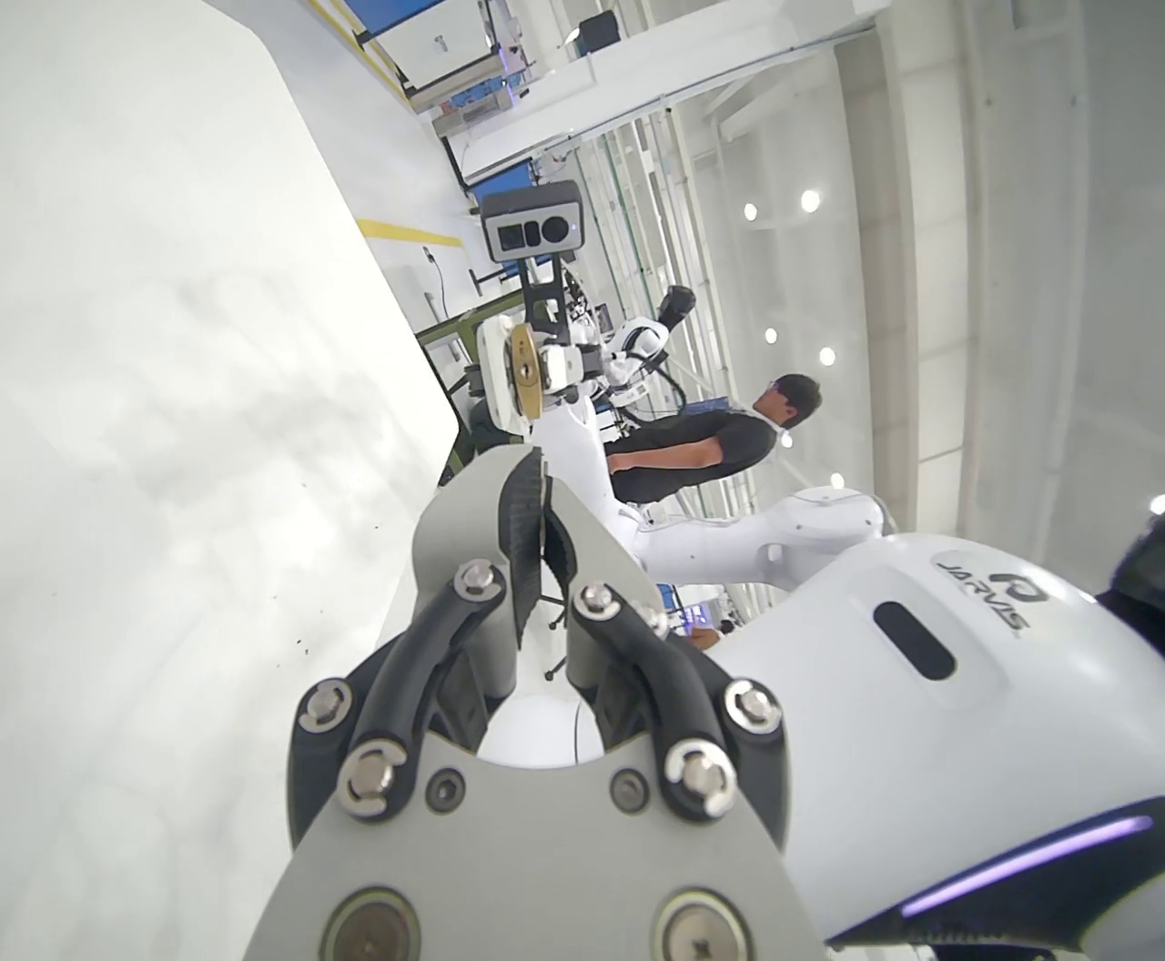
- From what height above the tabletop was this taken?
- It's 24.1 centimetres up.
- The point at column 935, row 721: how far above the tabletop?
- Its height is 38.0 centimetres.
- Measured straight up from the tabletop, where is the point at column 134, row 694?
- Its height is 0.0 centimetres.
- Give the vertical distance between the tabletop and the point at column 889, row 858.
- Its height is 32.5 centimetres.
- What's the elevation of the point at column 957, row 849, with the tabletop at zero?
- Its height is 36.0 centimetres.
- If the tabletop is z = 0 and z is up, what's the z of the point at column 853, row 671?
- Its height is 35.8 centimetres.
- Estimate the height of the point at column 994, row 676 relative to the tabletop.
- It's 42.2 centimetres up.
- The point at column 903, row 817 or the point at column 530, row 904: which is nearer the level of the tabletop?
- It's the point at column 530, row 904.
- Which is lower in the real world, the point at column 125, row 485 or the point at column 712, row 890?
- It's the point at column 125, row 485.
